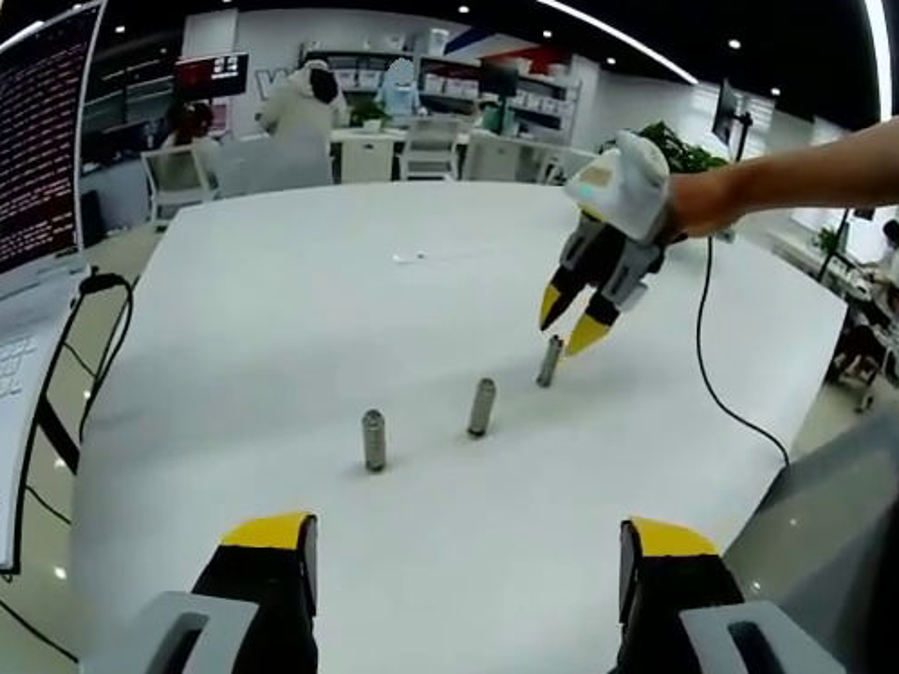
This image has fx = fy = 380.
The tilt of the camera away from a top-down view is 56°.
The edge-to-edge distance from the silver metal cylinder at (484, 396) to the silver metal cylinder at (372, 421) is 7.7 centimeters.
